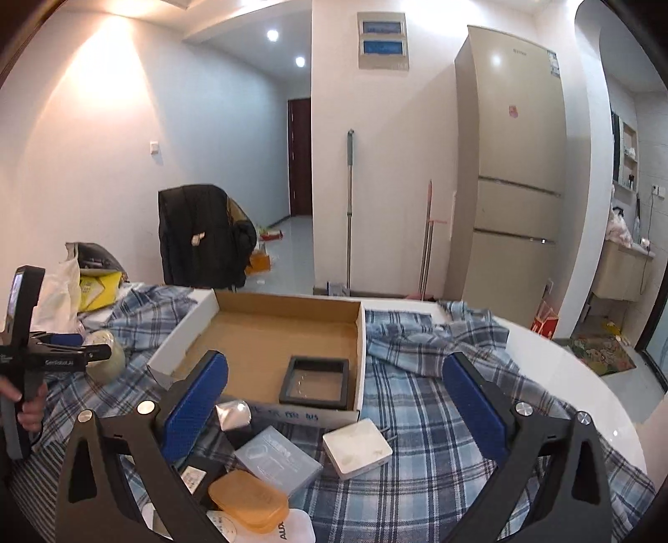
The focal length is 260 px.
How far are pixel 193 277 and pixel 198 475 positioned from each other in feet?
5.035

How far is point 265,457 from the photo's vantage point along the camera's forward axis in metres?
0.173

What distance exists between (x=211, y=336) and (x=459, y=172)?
150.8 cm

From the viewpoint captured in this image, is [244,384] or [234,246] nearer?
[244,384]

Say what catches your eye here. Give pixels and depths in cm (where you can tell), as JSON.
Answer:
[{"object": "orange case", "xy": [249, 501]}, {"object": "white square box", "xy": [357, 447], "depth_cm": 18.5}, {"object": "clear grey case", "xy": [278, 460]}, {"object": "tin", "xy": [107, 372]}, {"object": "fridge", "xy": [514, 188], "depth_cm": 91.3}]

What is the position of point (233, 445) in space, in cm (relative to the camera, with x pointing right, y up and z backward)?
(-9.2, -15.3, -18.8)

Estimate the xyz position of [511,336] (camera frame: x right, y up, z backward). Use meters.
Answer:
(0.293, -0.095, -0.339)

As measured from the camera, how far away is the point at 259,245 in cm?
243.2

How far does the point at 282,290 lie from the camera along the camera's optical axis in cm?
202.1

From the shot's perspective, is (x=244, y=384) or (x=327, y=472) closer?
(x=327, y=472)

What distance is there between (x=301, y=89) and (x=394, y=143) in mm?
3262

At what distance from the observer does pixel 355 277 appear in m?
1.820

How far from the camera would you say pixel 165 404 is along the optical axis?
0.061m

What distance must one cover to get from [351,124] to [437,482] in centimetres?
169.4

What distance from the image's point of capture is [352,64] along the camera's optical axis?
1214 millimetres

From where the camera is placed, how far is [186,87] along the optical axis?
156.1cm

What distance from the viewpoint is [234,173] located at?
8.815 ft

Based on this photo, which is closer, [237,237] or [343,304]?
[343,304]
